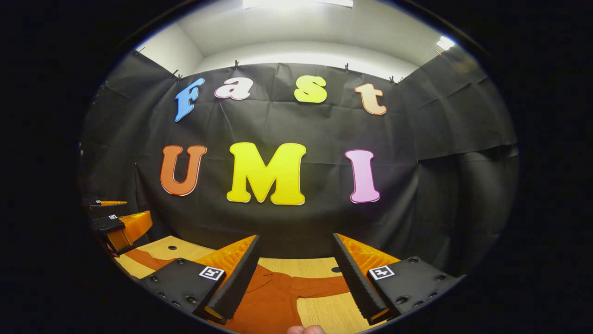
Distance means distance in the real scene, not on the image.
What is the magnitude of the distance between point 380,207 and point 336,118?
0.628 metres

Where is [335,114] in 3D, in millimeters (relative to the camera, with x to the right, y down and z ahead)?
(231, -380, 808)

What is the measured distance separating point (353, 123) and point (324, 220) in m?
0.636

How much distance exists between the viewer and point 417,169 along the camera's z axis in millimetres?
747

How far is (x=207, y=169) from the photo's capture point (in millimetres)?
656

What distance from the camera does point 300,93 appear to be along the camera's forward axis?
2.668 feet

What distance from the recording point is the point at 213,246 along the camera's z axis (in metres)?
0.615

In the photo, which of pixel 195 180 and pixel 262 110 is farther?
pixel 262 110

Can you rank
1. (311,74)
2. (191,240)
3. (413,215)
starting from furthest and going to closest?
(311,74) → (413,215) → (191,240)

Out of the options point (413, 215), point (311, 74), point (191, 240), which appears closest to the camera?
point (191, 240)

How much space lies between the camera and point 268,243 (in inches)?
25.26

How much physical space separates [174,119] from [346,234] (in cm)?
128.8

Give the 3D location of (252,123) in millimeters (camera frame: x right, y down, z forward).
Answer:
(-234, -288, 735)

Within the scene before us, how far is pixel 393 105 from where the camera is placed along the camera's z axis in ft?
2.776

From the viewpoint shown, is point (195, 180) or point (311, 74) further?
point (311, 74)

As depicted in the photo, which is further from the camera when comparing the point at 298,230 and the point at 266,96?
the point at 266,96

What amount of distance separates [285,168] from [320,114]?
412mm

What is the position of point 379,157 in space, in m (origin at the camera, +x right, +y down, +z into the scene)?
(0.472, -0.087, 0.759)

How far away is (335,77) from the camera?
86.0cm

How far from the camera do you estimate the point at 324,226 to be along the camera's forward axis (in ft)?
2.209

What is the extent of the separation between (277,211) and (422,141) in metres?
1.033

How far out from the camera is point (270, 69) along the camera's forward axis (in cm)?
79.0

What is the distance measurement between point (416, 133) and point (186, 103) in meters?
1.585
